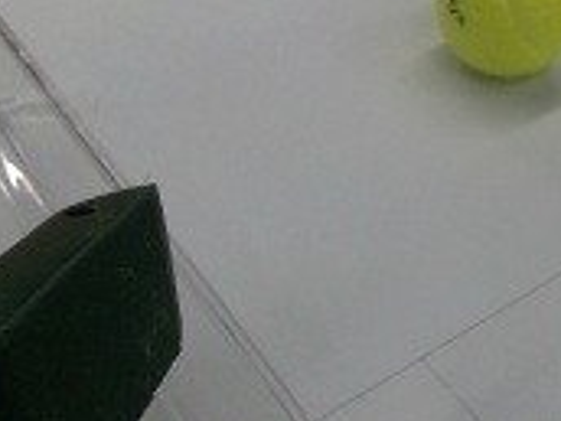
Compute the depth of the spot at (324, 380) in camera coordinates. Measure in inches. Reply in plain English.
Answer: From the lens, the spot at (324, 380) is about 7.8 inches away.
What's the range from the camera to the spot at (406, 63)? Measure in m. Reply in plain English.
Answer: In this image, the depth of the spot at (406, 63) is roughly 0.321 metres.
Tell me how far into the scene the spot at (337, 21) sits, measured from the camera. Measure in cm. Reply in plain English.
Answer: The spot at (337, 21) appears at a camera distance of 34.9 centimetres.
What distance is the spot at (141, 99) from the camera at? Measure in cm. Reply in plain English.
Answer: From where the picture was taken, the spot at (141, 99) is about 30.3 centimetres away.
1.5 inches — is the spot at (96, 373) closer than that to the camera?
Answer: No.
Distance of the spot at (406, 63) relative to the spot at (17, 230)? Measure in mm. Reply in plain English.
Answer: Measured in 3D, the distance from the spot at (17, 230) to the spot at (406, 63) is 173 millimetres.
